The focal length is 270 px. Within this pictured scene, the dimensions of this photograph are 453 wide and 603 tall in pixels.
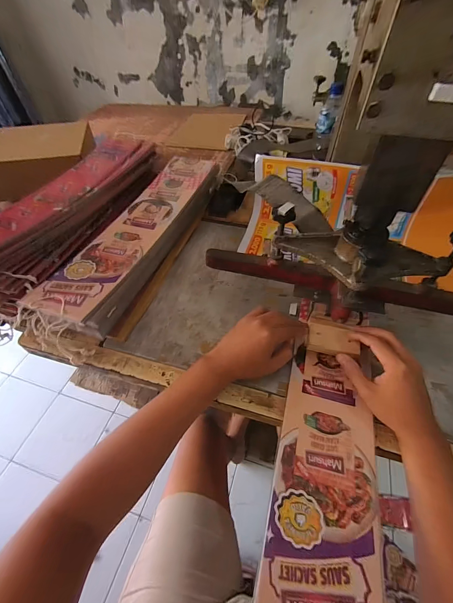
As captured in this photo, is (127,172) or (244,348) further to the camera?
(127,172)

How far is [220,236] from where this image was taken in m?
0.670

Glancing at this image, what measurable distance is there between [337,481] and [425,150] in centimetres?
39.6

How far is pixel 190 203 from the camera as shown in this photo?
642 mm

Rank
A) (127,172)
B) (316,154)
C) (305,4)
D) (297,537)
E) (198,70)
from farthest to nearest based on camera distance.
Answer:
(198,70), (305,4), (316,154), (127,172), (297,537)

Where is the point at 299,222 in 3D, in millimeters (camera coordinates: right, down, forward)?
(128, -139, 478)

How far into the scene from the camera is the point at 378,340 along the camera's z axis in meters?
0.400

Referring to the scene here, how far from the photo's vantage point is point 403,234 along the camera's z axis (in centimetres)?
63.3

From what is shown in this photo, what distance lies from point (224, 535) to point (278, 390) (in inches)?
12.97

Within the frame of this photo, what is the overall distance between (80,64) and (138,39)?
18.95 inches

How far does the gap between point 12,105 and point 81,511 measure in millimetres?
2233

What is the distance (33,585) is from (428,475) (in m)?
0.432

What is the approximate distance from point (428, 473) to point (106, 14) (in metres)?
2.298

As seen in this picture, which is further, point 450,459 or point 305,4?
point 305,4

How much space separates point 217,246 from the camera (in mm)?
646

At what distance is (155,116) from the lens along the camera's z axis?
1221 mm

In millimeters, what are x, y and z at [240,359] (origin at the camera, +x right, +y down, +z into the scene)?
(20, 84, 391)

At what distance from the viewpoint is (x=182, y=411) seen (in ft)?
1.241

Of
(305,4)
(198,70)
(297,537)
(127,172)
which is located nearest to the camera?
(297,537)

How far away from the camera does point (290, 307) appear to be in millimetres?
524

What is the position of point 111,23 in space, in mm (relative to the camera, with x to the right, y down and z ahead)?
(-634, -1539, 1514)

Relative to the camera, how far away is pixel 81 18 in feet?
5.075
